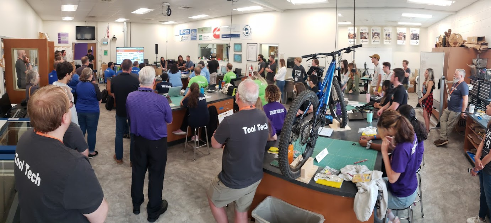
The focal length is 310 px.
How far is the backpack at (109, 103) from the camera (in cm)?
649.2
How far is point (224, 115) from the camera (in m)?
4.500
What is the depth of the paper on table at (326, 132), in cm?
370.5
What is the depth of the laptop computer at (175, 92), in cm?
610.2
